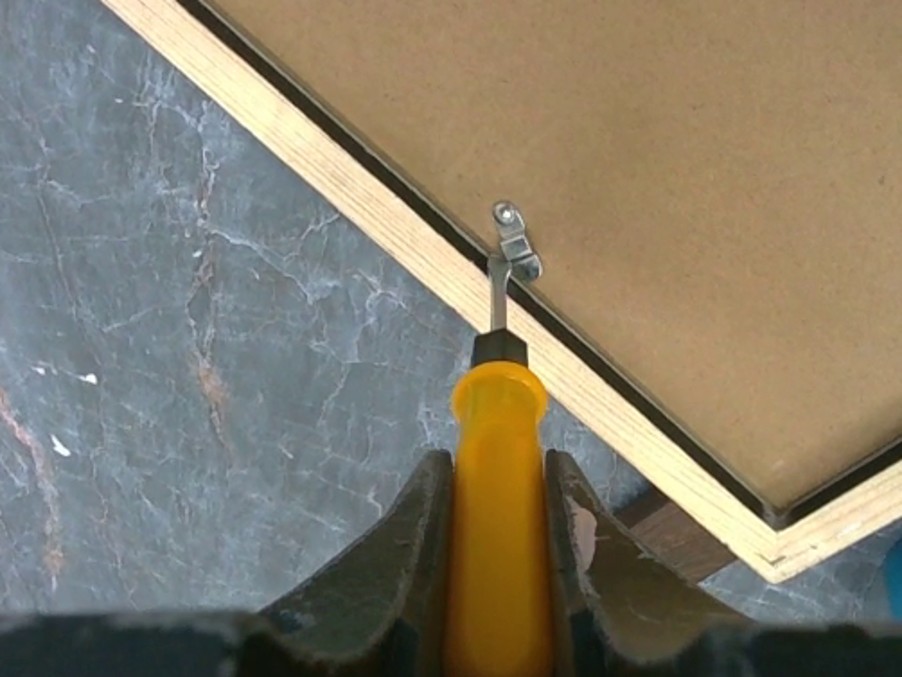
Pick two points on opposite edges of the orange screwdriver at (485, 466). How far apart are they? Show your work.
Physical size ≈ 1.4 cm
Opposite edges: (455, 466), (541, 466)
Apparent size = 541 - 455 = 86 px
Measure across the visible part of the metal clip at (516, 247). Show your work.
Physical size ≈ 2.3 cm
Opposite edges: (497, 202), (531, 281)
Apparent size = √((531 - 497)² + (281 - 202)²) = 86 px
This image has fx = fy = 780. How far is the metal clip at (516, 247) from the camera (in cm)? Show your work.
Depth = focal length · physical size / apparent size = 780 · 2.3 / 86 = 20.9 cm
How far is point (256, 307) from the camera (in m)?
0.260
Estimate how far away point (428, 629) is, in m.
0.077
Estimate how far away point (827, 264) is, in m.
0.190
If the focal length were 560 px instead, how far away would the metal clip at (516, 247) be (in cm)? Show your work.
Depth = focal length · physical size / apparent size = 560 · 2.3 / 86 = 15.0 cm
